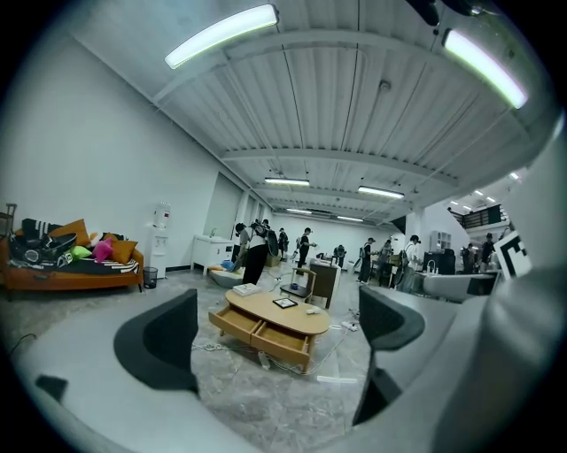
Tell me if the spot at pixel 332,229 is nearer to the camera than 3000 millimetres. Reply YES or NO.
NO
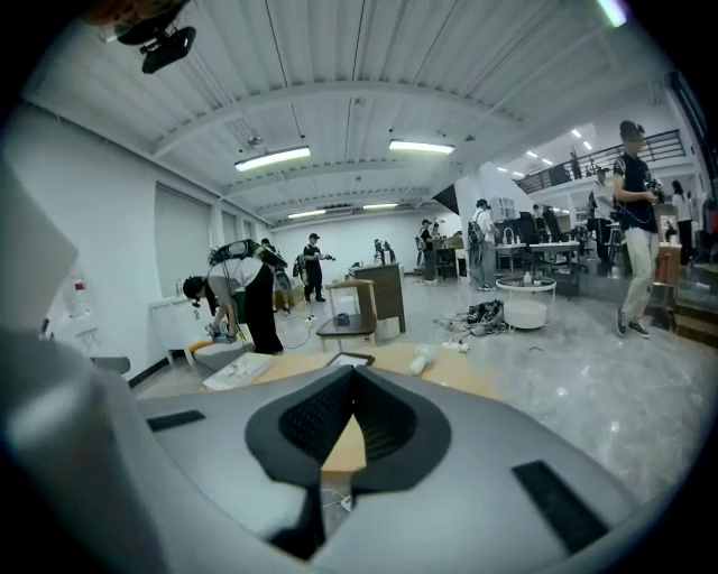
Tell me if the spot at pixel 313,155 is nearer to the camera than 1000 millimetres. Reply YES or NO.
NO
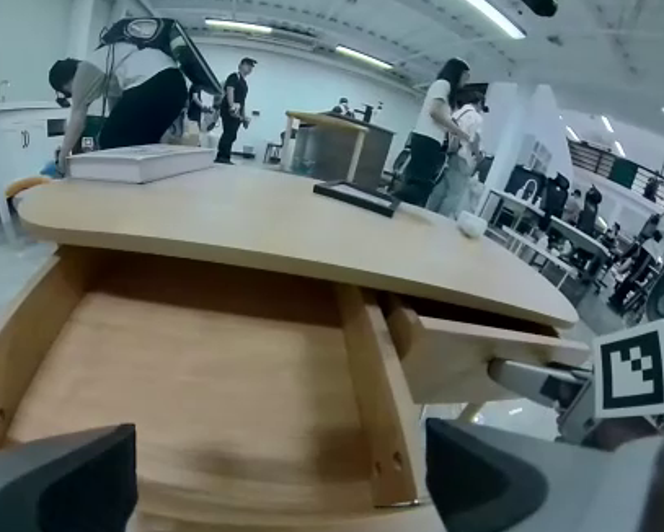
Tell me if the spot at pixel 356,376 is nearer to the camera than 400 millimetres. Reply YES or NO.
YES
